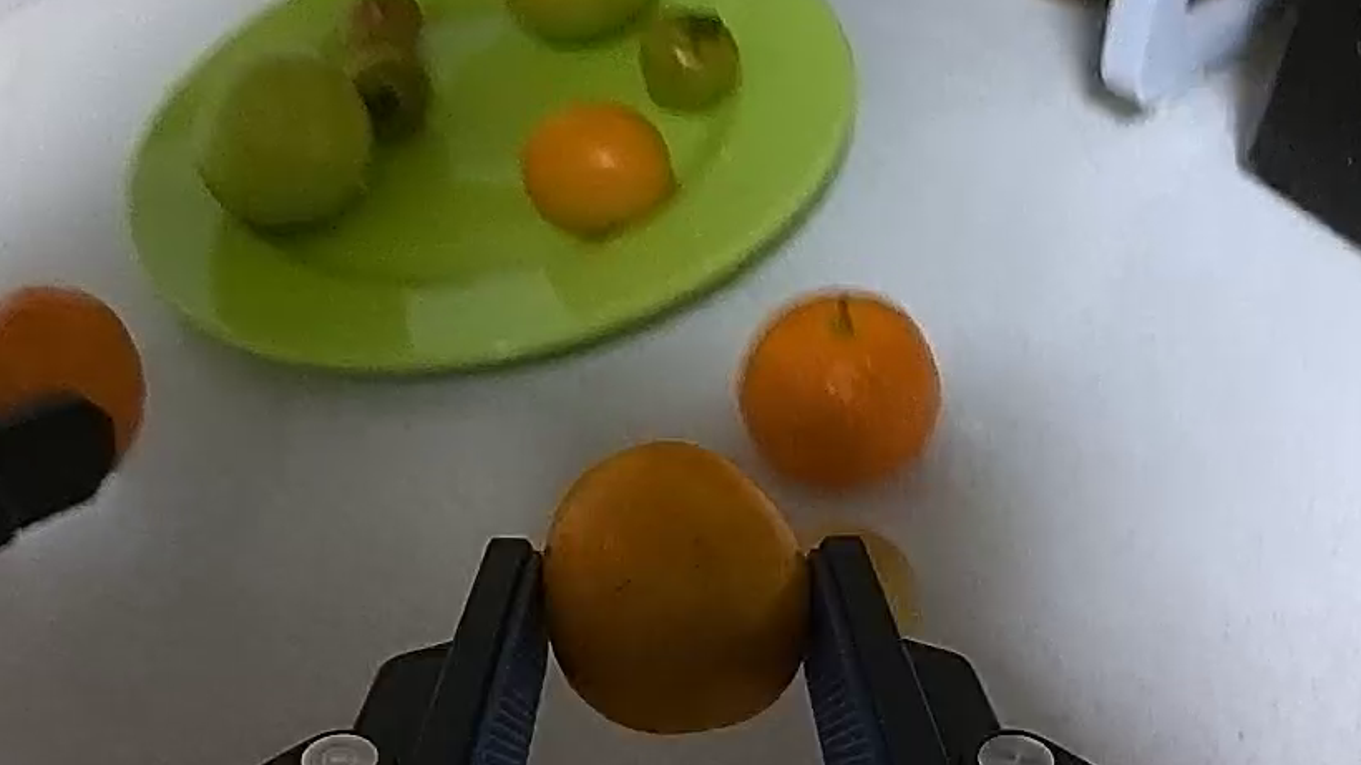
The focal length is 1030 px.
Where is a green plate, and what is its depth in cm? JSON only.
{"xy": [442, 276], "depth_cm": 25.8}
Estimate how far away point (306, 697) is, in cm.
18.3
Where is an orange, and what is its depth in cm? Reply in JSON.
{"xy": [673, 583], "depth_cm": 10.8}
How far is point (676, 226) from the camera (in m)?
0.251
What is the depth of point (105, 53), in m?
0.384
